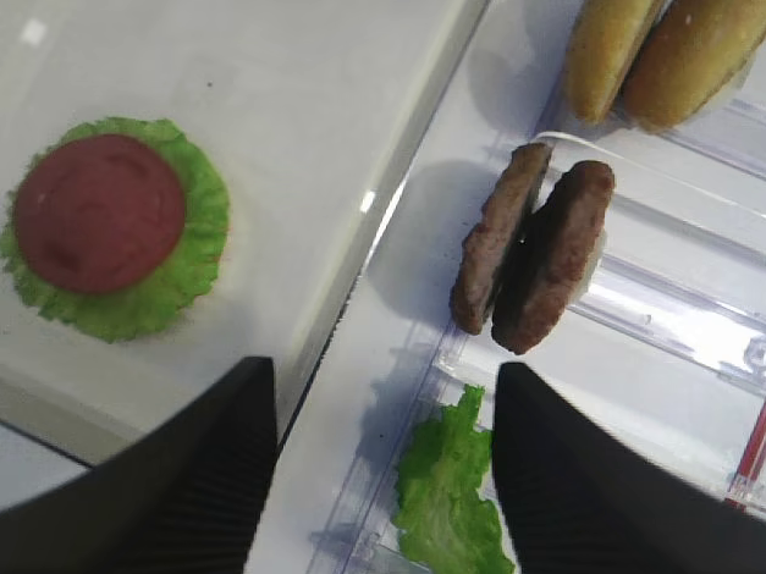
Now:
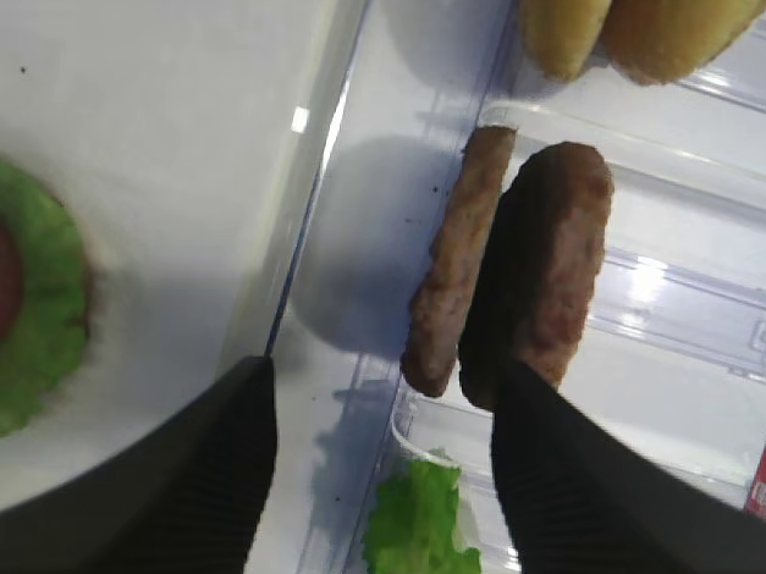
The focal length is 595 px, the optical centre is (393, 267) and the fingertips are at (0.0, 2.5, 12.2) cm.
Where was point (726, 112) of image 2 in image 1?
[723, 173]
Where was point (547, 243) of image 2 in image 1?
[564, 215]
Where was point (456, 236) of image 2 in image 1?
[500, 198]
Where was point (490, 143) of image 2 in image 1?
[531, 147]
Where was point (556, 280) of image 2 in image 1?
[567, 237]
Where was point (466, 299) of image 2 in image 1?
[502, 240]
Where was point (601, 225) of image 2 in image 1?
[603, 207]
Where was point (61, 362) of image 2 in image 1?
[198, 287]
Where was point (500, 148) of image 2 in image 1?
[538, 151]
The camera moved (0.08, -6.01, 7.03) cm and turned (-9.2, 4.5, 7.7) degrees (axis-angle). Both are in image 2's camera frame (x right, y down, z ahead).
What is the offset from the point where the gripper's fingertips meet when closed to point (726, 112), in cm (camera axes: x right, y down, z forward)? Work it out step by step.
Match in image 1: (723, 173)
Lens distortion: small
Without the rotation = (723, 173) rotated by (9.2, -4.5, -7.7) degrees = (656, 36)
Parallax in y = 36 − 112 = -76 px
Pixels from centre = 36 − 267 = -231 px
Depth = (focal length × move down − pixels from centre × move ahead) ÷ parallax = (595 × (-6.01) − (-231) × 7.03) ÷ (-76) = (-3575.95 − (-1623.93)) ÷ (-76) = -1952.02 ÷ (-76) = 25.7 cm
Right of the camera ≈ 14.2 cm
Down from the camera ≈ -6.6 cm
From the fingertips = (right, down, depth) − fingertips = (14.2, -6.6, 25.7) − (0.0, 2.5, 12.2) = (14.2, -9.1, 13.5) cm
If I closed now, would that point be between the fingertips? no
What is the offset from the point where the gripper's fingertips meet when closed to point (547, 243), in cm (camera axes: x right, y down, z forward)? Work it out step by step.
Match in image 1: (564, 215)
Lens distortion: small
Without the rotation = (564, 215) rotated by (9.2, -4.5, -7.7) degrees = (504, 99)
Parallax in y = 99 − 243 = -144 px
Pixels from centre = 99 − 267 = -168 px
Depth = (focal length × move down − pixels from centre × move ahead) ÷ parallax = (595 × (-6.01) − (-168) × 7.03) ÷ (-144) = (-3575.95 − (-1181.04)) ÷ (-144) = -2394.91 ÷ (-144) = 16.6 cm
Right of the camera = (x − centre x) × depth ÷ focal length = (547 − 393) × 16.6 ÷ 595 = 4.3 cm
Down from the camera = (y − centre y) × depth ÷ focal length = (243 − 267) × 16.6 ÷ 595 = -0.7 cm
From the fingertips = (right, down, depth) − fingertips = (4.3, -0.7, 16.6) − (0.0, 2.5, 12.2) = (4.3, -3.2, 4.4) cm
If I closed now, would that point be between the fingertips? no
